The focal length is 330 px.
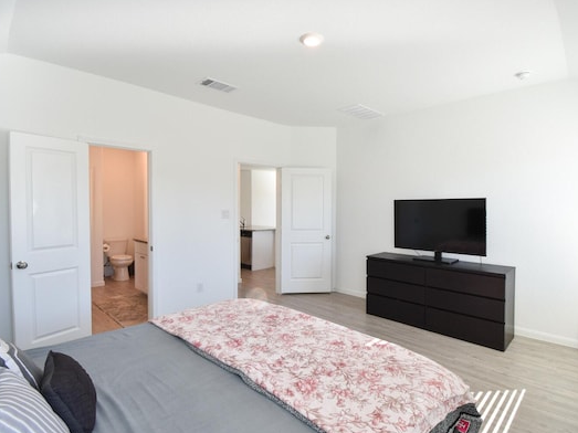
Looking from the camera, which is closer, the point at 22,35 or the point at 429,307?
the point at 22,35

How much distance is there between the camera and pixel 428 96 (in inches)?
149

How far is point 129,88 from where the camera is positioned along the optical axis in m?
3.70

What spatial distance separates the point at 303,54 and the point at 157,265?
279cm

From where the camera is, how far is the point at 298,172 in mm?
5236

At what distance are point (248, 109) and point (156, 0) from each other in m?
2.41

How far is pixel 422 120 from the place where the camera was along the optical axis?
427cm

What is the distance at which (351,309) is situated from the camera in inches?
176

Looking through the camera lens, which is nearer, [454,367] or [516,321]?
[454,367]

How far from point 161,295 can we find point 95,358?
7.36ft

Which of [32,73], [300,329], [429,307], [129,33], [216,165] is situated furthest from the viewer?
[216,165]

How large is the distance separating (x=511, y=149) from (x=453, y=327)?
2.04 m

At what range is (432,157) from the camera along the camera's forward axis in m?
4.19

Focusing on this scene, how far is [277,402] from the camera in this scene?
140 centimetres

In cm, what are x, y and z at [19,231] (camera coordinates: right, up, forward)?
(-223, -12, 292)

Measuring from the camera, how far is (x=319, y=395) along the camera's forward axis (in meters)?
1.40

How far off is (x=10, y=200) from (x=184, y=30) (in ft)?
6.51

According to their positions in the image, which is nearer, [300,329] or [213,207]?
[300,329]

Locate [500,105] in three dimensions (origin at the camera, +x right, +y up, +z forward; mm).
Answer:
(2366, 1243, 3603)

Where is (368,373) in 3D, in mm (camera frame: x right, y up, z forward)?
(378, -742, 1565)

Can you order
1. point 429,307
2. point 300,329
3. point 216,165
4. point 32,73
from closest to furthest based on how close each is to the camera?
point 300,329, point 32,73, point 429,307, point 216,165

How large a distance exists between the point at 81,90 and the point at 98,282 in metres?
3.54

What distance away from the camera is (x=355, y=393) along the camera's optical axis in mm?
1411
